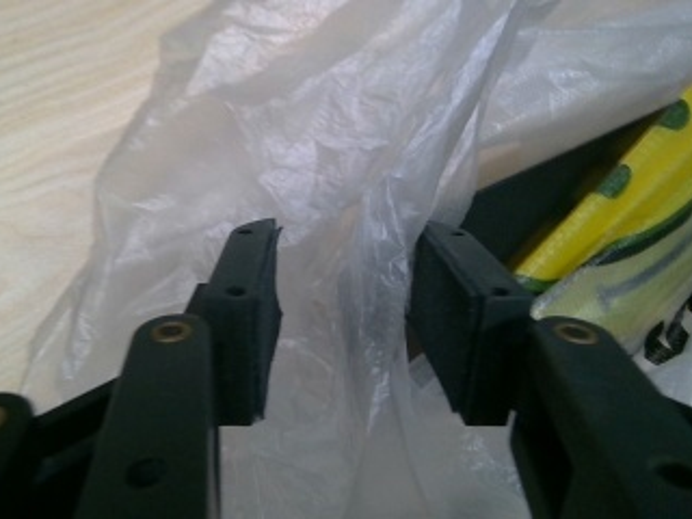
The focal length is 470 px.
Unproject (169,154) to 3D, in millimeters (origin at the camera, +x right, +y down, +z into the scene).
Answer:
(-65, -38, 168)

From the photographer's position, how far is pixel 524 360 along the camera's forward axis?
7.9 centimetres

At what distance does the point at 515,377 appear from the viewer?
83mm

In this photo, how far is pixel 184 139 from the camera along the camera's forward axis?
0.558ft

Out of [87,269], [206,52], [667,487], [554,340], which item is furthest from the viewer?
[206,52]

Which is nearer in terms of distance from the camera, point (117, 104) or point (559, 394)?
point (559, 394)

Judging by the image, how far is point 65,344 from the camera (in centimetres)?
14.0

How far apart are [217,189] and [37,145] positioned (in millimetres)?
65

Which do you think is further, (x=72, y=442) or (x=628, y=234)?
(x=628, y=234)

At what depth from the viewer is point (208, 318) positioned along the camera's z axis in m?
0.076

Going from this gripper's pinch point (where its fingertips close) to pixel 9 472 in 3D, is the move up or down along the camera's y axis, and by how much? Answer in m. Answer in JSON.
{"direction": "down", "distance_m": 0.016}

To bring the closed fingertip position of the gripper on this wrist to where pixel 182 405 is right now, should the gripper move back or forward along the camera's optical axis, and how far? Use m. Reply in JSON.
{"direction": "back", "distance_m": 0.056}

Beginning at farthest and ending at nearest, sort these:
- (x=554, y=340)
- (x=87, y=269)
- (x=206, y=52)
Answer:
(x=206, y=52) > (x=87, y=269) > (x=554, y=340)

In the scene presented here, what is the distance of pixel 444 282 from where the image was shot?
0.093 meters

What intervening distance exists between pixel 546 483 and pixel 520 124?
0.126 m

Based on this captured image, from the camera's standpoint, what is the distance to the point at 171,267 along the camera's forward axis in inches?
6.23

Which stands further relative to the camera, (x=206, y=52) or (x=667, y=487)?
(x=206, y=52)

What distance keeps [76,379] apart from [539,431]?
128mm

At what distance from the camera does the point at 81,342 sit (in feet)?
0.461

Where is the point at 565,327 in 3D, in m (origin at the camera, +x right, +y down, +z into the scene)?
(0.035, 0.011, 0.077)

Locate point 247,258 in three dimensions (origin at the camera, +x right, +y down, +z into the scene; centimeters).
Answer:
(-1.9, 0.0, 8.9)

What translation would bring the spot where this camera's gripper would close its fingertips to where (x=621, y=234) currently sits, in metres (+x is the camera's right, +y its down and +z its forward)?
(0.090, -0.016, 0.048)

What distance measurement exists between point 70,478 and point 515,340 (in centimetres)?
7.1

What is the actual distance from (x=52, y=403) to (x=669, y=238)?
8.24 inches

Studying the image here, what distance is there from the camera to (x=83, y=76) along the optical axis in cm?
16.9

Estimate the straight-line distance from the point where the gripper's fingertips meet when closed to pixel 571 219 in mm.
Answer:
83

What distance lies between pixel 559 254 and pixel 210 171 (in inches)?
4.77
